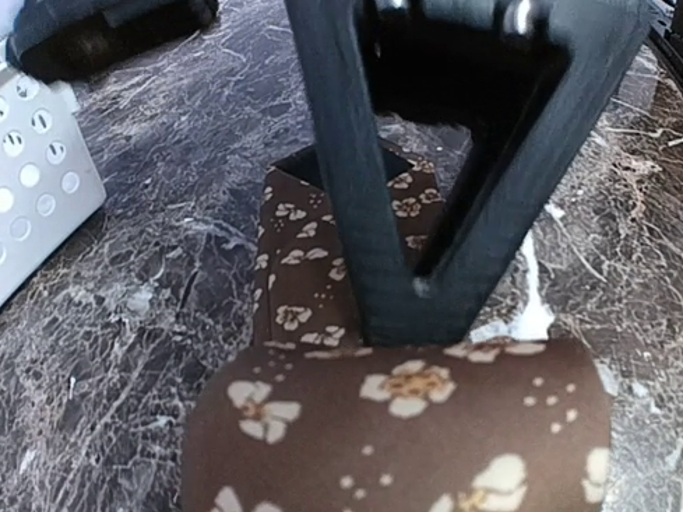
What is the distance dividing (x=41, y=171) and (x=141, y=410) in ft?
0.35

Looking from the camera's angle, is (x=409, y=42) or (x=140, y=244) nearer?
(x=409, y=42)

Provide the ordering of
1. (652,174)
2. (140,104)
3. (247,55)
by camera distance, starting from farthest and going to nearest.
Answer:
(247,55) → (140,104) → (652,174)

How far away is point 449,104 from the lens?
0.11 metres

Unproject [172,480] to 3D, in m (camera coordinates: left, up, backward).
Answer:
(0.046, -0.059, -0.114)

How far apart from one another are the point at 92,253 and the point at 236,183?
0.07 meters

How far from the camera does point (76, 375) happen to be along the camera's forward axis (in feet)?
0.46

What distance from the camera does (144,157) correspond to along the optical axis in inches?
9.21

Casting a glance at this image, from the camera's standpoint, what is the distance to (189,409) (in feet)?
0.42

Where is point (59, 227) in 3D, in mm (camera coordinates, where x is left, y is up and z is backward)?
(121, 13, -181)

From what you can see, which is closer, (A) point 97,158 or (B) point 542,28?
(B) point 542,28

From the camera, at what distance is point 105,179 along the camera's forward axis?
22.4cm

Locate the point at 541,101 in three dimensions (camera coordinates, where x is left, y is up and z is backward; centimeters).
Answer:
(-3.6, 2.8, -7.9)

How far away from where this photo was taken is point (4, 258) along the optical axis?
159mm

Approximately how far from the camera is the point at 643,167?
18.7cm

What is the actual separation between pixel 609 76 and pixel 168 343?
14.1 cm

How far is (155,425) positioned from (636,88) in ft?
0.99

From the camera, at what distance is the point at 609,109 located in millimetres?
225

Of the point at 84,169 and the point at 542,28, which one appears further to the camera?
the point at 84,169

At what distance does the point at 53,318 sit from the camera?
0.16 m

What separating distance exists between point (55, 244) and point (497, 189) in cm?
18.2

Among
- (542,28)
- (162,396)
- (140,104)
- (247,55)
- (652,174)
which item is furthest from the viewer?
(247,55)

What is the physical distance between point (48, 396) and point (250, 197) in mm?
111
